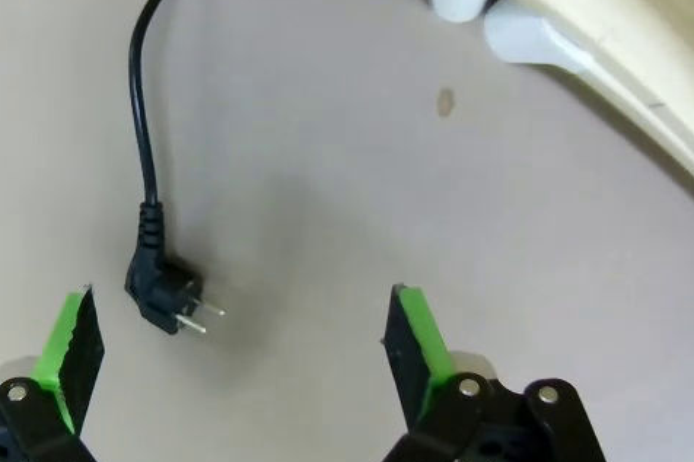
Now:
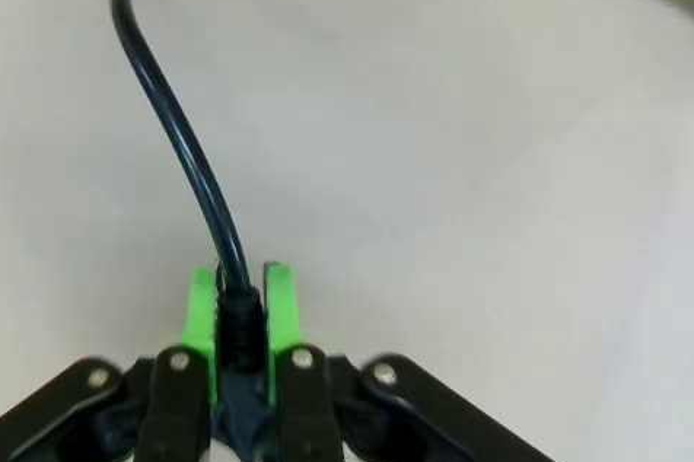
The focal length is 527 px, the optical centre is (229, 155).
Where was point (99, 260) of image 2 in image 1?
[185, 374]
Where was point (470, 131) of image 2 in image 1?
[550, 364]
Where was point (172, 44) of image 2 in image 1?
[323, 204]
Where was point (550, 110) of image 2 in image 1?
[623, 359]
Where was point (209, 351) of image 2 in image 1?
on the gripper
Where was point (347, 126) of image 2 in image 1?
[452, 332]
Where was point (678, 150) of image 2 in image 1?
out of view
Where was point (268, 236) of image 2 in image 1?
[343, 404]
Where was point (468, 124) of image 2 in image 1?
[552, 357]
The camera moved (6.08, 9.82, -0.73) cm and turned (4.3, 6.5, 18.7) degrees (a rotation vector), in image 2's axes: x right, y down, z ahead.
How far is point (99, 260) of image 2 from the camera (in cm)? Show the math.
Same point in image 1: (185, 374)
Lens distortion: too large to triangulate
Depth ≈ 28.5 cm
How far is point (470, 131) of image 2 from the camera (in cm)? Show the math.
Same point in image 1: (550, 364)
Lens distortion: too large to triangulate
Depth ≈ 28.9 cm
